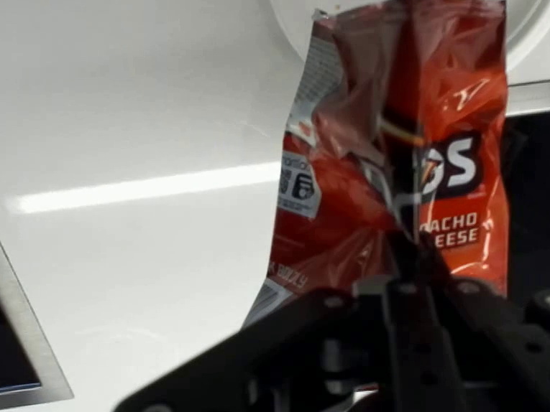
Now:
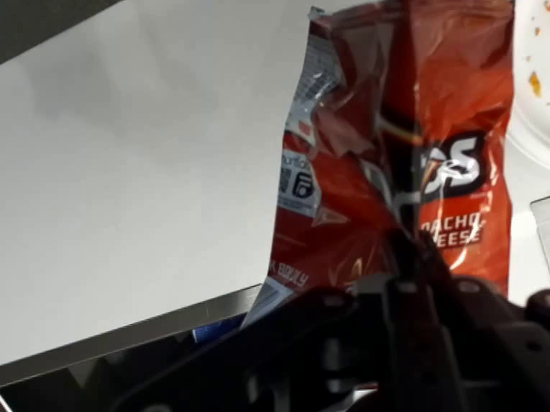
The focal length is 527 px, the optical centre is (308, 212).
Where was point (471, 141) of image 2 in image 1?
moved
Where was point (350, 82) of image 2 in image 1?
moved
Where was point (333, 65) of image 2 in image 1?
moved
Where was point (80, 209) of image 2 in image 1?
out of view
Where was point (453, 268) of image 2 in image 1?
moved
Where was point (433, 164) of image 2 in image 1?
moved
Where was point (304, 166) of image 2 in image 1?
moved
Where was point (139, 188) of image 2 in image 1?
out of view
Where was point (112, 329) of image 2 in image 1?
out of view
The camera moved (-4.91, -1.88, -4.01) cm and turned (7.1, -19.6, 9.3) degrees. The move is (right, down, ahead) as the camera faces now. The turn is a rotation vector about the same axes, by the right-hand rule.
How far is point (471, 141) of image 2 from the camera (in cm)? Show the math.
In image 1: it moved, so can't triangulate
Depth ~ 15.1 cm
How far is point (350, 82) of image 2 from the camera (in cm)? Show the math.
In image 1: it moved, so can't triangulate
Depth ~ 15.0 cm
